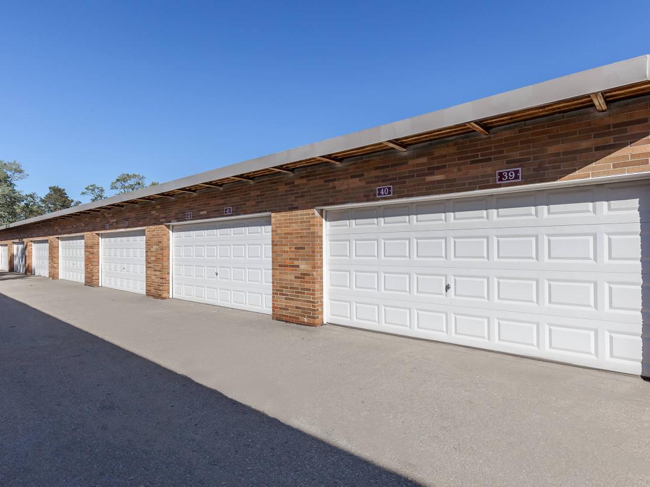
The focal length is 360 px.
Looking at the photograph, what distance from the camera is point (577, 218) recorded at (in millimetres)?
4489

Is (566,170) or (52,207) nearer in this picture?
(566,170)

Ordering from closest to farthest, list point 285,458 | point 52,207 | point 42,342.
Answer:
point 285,458 < point 42,342 < point 52,207

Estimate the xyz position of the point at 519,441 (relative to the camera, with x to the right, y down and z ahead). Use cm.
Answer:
(161, 163, 287)

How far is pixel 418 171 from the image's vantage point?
18.8ft

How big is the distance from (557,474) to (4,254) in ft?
120

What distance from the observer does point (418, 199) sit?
5776 mm

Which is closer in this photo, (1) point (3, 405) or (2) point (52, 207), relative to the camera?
(1) point (3, 405)

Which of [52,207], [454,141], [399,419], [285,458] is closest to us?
[285,458]

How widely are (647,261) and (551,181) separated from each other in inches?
55.8

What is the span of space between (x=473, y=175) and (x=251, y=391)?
4156 mm

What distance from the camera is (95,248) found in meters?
15.3

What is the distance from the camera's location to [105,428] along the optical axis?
3.30m

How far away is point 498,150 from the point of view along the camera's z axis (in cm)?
492

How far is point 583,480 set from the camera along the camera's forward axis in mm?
2377

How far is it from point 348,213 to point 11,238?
3017 cm

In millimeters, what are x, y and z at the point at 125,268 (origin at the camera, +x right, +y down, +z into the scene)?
(-7337, 907, 13485)

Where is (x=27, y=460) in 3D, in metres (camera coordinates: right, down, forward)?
(-2.26, 1.66, 2.83)

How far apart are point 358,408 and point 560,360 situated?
298 cm

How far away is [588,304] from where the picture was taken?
438 cm

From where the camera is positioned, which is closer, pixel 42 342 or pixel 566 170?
pixel 566 170

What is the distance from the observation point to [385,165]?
20.1 feet

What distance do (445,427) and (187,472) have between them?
2.13 metres
